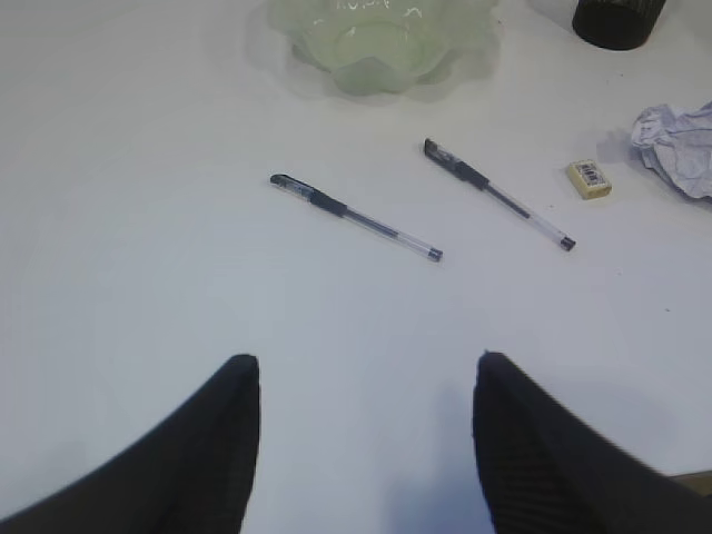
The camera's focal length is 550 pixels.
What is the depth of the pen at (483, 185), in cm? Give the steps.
Actual size ≈ 14.6 cm
Edges: (423, 145), (573, 245)
Size in pixels = √((573 − 423)² + (245 − 145)²) = 180 px
Distance = focal length × actual size / size in pixels = 550 × 14.6 / 180 = 44.6 cm
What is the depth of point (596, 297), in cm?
38.8
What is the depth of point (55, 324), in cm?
36.7
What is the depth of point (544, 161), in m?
0.466
